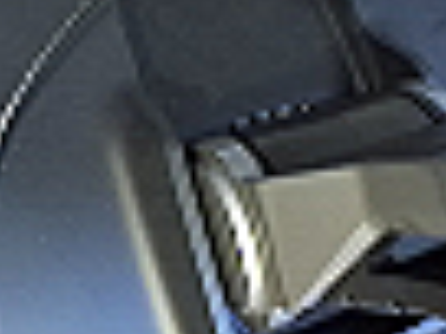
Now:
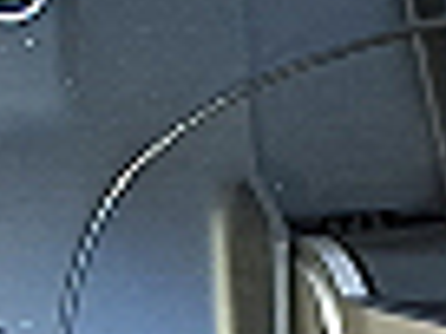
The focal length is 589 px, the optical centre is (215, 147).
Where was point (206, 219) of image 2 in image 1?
[102, 151]
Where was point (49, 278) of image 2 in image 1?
out of view
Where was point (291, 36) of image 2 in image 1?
out of view
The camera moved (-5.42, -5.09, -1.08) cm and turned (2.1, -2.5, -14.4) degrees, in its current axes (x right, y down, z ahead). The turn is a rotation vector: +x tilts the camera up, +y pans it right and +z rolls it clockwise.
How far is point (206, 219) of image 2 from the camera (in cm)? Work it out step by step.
Same point in image 1: (102, 151)
Lens distortion: small
With the camera's turn undone = (102, 151) rotated by (-2.1, 2.5, 14.4) degrees = (128, 147)
Disparity in x = 128 - 206 = -78 px
Pixels from centre = 128 - 215 = -87 px
Depth = (focal length * move right - pixels from centre * move ahead) / disparity = (589 * (-5.42) - (-87) * (-1.08)) / (-78) = (-3192.38 - 93.96) / (-78) = -3286.34 / (-78) = 42.1 cm
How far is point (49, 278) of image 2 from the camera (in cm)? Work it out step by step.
Same point in image 1: out of view, so can't triangulate
Estimated depth: about 38.1 cm
